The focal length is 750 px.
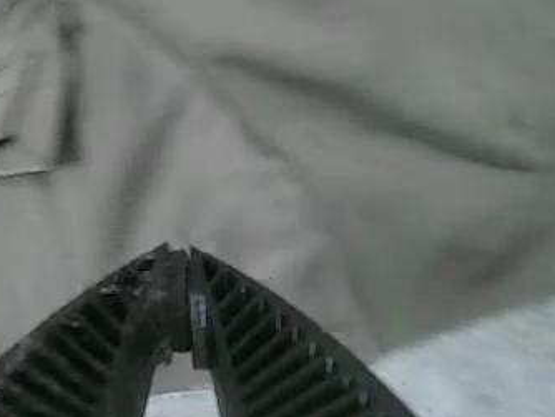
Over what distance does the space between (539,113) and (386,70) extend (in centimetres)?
4.5

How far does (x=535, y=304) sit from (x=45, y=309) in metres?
0.145

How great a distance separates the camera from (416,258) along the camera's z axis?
8.75 inches

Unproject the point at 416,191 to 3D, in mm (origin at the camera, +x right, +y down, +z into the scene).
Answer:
(38, -5, 213)

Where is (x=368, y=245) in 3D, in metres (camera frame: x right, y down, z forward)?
(0.025, 0.010, 0.217)

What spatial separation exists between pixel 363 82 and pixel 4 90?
0.091 meters

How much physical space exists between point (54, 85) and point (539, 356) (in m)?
0.167

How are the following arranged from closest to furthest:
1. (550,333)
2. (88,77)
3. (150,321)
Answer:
(150,321)
(88,77)
(550,333)

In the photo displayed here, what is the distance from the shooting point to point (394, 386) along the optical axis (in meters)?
0.240

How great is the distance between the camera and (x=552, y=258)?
22.9 centimetres

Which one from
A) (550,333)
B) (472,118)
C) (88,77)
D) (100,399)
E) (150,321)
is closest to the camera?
(100,399)

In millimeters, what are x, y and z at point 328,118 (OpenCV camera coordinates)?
(13, -24, 200)

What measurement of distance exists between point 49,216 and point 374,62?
94 millimetres

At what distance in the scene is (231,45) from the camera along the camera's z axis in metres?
0.188

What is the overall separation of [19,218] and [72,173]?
0.068ft

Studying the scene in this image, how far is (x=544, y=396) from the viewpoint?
25.0 cm

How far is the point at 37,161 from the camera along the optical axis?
0.621 ft

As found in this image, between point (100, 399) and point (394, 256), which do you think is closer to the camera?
point (100, 399)

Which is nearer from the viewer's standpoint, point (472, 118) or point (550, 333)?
point (472, 118)

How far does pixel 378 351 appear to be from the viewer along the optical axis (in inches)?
9.15

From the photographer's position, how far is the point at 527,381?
247 millimetres

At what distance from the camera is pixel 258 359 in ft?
0.351

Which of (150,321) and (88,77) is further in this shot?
(88,77)
